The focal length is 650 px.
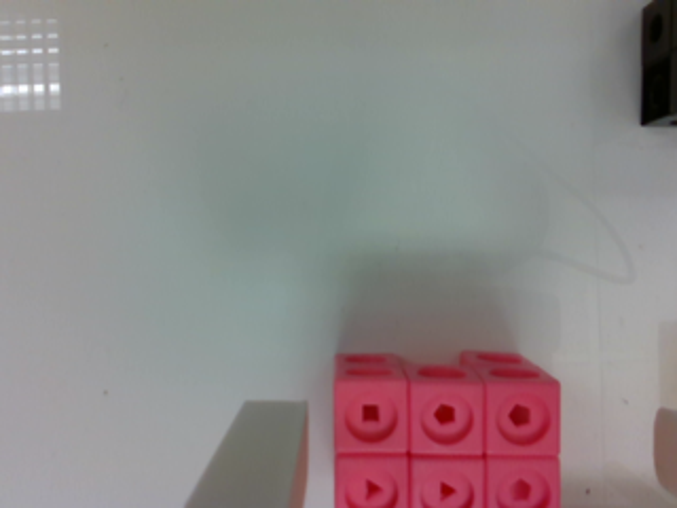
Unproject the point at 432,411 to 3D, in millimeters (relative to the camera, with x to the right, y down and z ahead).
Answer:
(25, 42, 172)

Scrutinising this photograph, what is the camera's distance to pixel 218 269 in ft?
0.681

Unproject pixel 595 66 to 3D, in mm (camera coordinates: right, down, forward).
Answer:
(81, -59, 208)

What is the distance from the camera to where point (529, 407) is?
0.564 ft

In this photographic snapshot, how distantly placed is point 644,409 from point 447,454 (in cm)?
7.8

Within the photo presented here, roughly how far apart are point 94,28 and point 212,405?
12.5 centimetres

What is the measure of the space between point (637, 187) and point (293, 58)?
117 mm

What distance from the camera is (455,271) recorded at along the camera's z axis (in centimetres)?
20.8

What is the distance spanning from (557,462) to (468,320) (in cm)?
5.3

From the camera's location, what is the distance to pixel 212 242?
0.207 meters

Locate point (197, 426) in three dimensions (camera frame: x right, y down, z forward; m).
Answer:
(-0.045, 0.055, 0.208)

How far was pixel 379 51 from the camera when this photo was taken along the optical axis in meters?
0.207

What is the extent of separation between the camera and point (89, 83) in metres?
0.207

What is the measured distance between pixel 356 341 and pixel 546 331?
0.200 ft

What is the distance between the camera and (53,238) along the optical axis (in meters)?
0.207

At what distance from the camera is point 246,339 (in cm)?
20.8

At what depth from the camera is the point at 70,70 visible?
207 millimetres

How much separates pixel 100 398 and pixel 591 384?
0.156 metres
